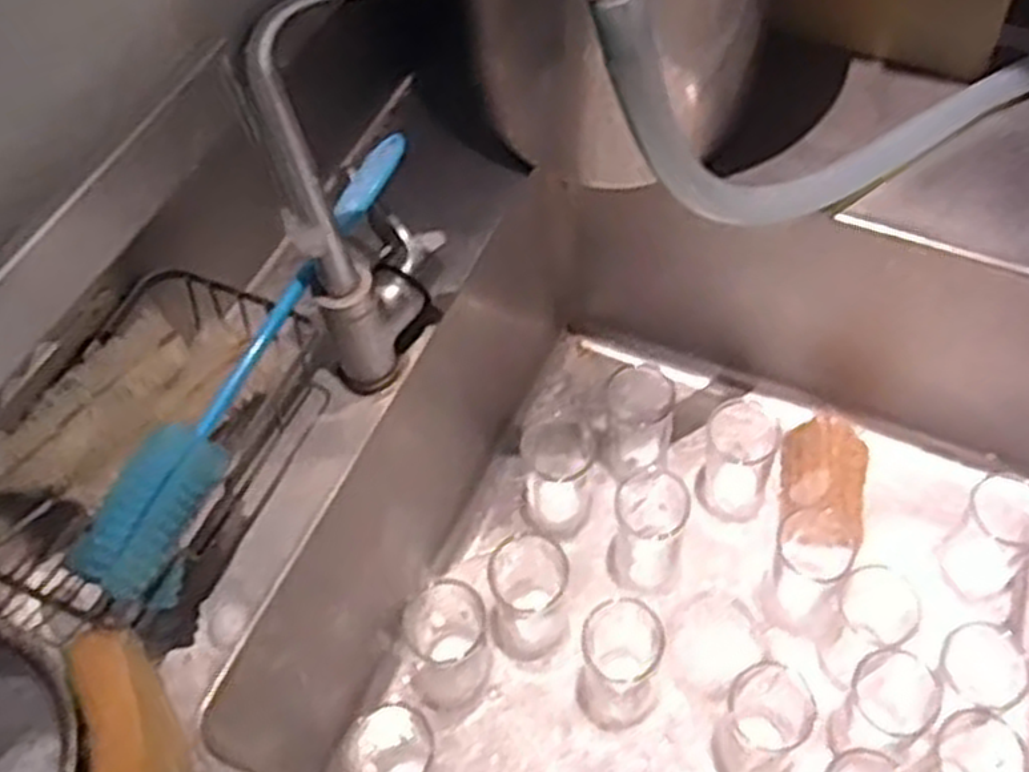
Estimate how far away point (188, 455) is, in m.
0.562
